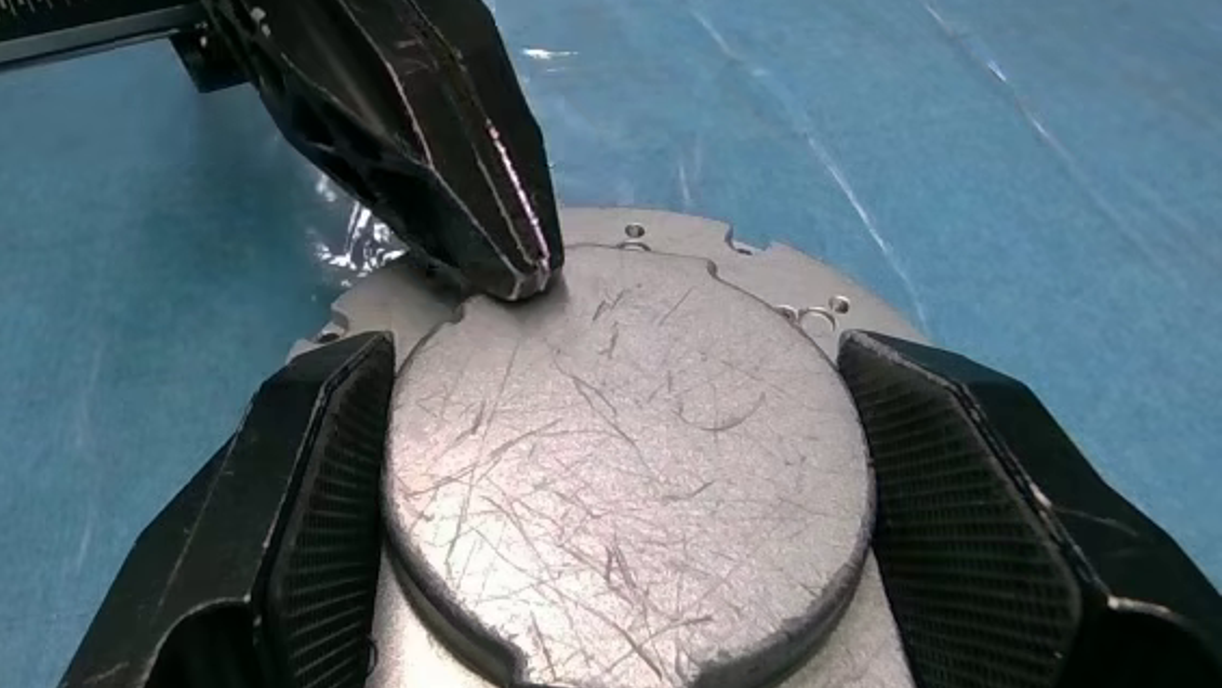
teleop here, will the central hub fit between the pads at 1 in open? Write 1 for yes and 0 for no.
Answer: 0
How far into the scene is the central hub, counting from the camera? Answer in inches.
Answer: Approx. 3.3 in
